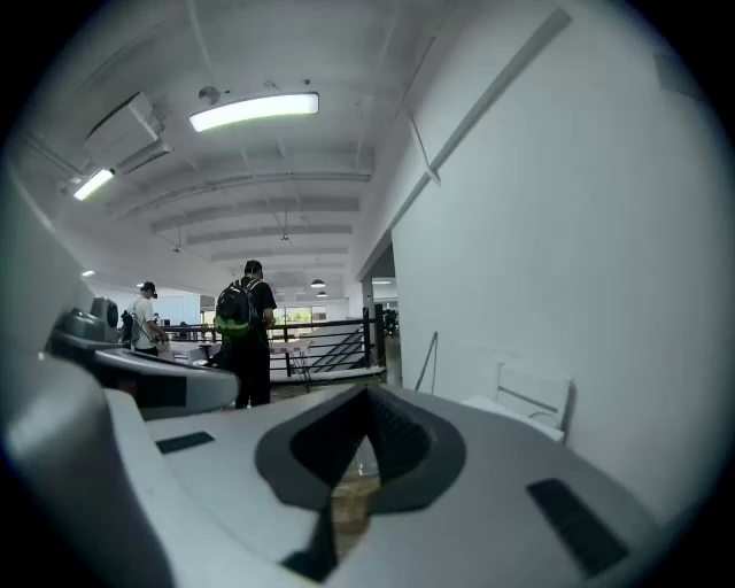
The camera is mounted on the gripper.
Of point (x=417, y=334) and point (x=278, y=201), the camera is closer to point (x=417, y=334).
The camera sees point (x=248, y=172) at a depth of 183 centimeters.
Measured from the camera, point (x=255, y=180) is 194 centimeters away.
